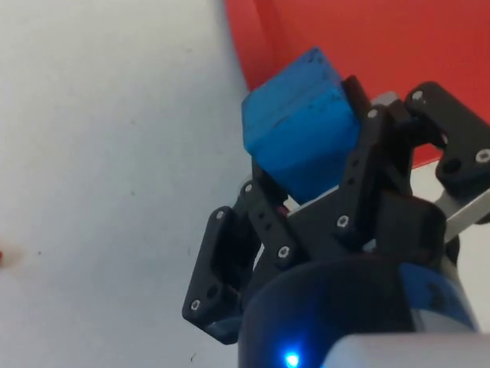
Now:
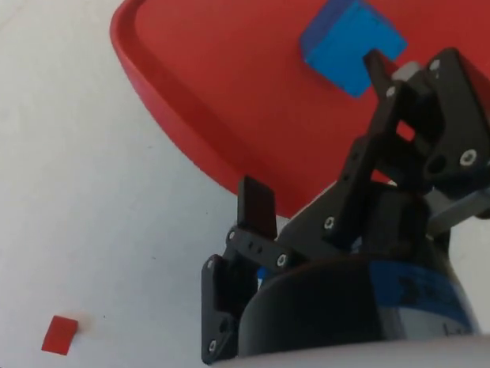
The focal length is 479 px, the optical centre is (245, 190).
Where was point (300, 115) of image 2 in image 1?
[372, 64]
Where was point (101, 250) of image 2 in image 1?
[71, 168]
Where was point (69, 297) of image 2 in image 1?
[2, 219]
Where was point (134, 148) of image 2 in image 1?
[168, 47]
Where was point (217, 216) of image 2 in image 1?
[229, 159]
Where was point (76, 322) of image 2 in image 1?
[0, 254]
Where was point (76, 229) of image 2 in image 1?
[48, 133]
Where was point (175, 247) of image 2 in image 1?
[165, 185]
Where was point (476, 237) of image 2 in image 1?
[469, 243]
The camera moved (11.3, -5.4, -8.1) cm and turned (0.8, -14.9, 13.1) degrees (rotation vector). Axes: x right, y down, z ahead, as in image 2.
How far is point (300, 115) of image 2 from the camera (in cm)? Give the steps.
Same point in image 1: (372, 64)
Lens distortion: small
Without the rotation = (372, 64) rotated by (-0.8, 14.9, -13.1) degrees = (480, 15)
Shift in x = 480 − 300 = 180 px
Pixels from centre = 480 − 245 = 235 px
Depth = (focal length × move right − pixels from centre × move ahead) ÷ shift = (479 × 11.3 − 235 × (-8.1)) ÷ 180 = (5412.7 − (-1903.5)) ÷ 180 = 7316.2 ÷ 180 = 40.6 cm
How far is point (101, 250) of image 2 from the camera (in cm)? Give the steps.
Same point in image 1: (71, 168)
Lens distortion: small
Without the rotation = (71, 168) rotated by (-0.8, 14.9, -13.1) degrees = (202, 200)
Shift in x = 202 − 101 = 101 px
Pixels from centre = 202 − 245 = -43 px
Depth = (focal length × move right − pixels from centre × move ahead) ÷ shift = (479 × 11.3 − (-43) × (-8.1)) ÷ 101 = (5412.7 − 348.3) ÷ 101 = 5064.4 ÷ 101 = 50.1 cm
